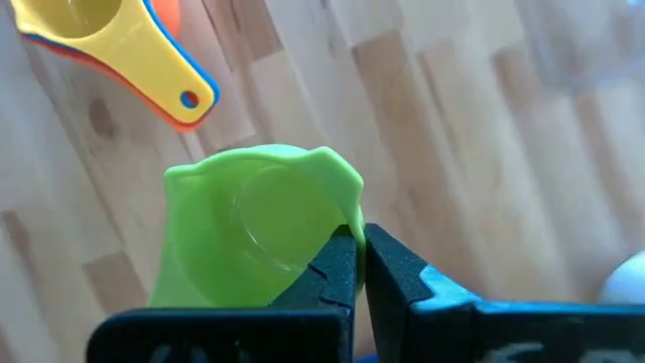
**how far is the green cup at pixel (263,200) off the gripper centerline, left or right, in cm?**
I'd say 3.6cm left.

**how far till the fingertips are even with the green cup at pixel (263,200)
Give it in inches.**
0.8in more.

